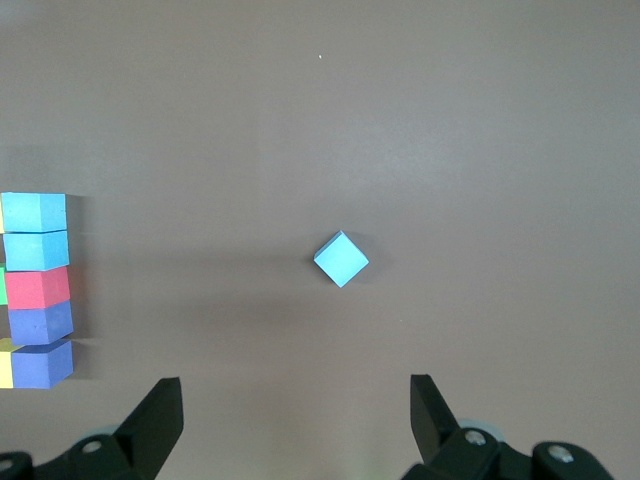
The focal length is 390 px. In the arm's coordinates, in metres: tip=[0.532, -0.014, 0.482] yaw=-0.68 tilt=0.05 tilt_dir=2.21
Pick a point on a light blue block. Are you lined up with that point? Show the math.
Light blue block: at (341, 259)
Going straight down, the gripper lands at: (325, 251)
Gap right in the image ≈ 0.023 m
Gap up in the image ≈ -0.013 m
Image right, in the arm's axes = (cos(yaw), sin(yaw)) = (cos(-0.68), sin(-0.68)) = (0.778, -0.629)
Image up, in the arm's axes = (-sin(yaw), cos(yaw)) = (0.629, 0.778)
Move = gap right × image right + gap up × image up = 0.023 × (0.778, -0.629) + (-0.013) × (0.629, 0.778) = (0.010, -0.025) m
Goal = tip + move = (0.532, -0.014) + (0.010, -0.025) = (0.542, -0.039) m
Distance to move = √(0.010² + (-0.025)²) = 0.027 m
Lined up (within 0.02 m)? 0.027 ≥ 0.02, so no
